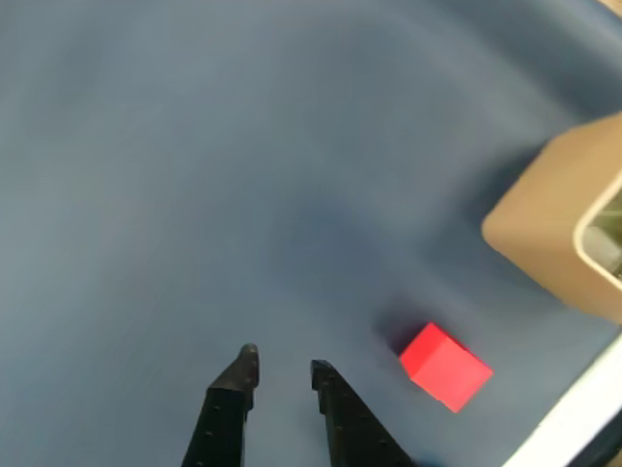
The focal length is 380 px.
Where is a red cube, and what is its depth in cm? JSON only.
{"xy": [444, 366], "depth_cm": 20.9}
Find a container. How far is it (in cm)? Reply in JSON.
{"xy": [548, 228], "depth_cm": 15.6}
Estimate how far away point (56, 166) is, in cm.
24.2
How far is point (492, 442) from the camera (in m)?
0.241
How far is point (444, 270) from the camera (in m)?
0.230
